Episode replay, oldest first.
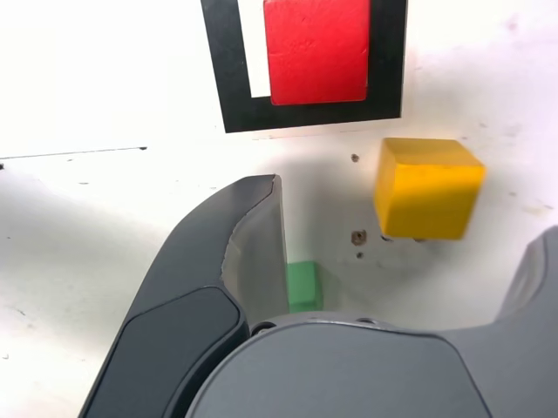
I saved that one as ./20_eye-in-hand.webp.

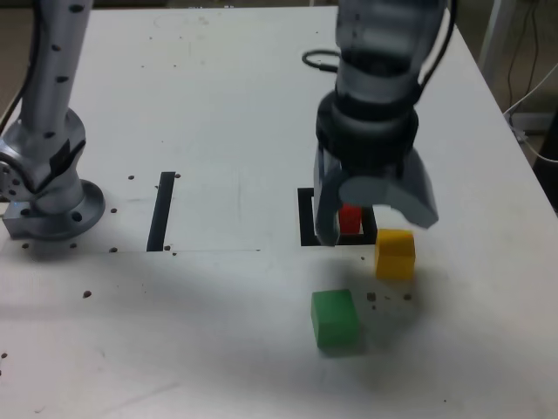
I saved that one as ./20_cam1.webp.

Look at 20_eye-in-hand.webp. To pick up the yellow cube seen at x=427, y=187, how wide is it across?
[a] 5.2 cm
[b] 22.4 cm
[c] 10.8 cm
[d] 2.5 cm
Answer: [a]
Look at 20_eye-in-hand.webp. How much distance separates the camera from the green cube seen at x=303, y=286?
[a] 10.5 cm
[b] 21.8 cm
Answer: [b]
